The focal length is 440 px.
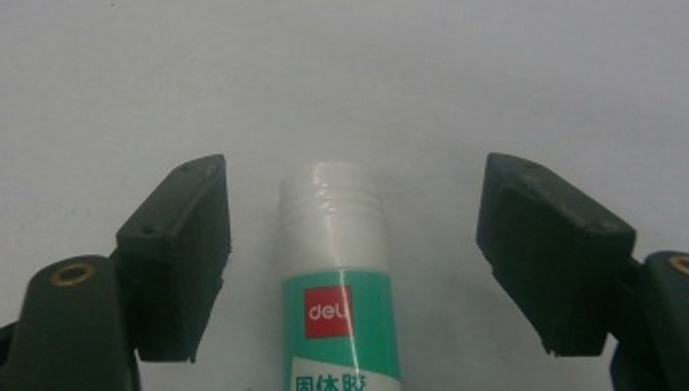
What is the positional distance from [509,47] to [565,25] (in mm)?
23

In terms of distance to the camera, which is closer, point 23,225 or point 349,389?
point 349,389

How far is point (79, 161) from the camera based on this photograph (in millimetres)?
129

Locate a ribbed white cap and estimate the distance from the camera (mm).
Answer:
(333, 225), 95 mm

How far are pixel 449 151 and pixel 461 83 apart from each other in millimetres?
26

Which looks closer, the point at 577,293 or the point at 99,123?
the point at 577,293

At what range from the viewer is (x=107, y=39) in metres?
0.15

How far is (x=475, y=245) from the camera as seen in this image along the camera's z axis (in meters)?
0.12

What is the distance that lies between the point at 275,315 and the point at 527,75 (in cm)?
10.8

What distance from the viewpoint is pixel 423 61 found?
144mm

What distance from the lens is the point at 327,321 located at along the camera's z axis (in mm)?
86

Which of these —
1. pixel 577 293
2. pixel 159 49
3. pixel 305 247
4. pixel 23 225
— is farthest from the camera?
pixel 159 49

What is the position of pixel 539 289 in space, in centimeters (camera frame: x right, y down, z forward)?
(3.5, 1.7, 8.0)

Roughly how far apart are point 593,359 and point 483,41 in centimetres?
10.1

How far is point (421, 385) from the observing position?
0.346 ft

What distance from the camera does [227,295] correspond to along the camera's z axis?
0.11m

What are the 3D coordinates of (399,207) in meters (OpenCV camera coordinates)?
(0.015, 0.003, 0.124)

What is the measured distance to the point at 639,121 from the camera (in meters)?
0.14
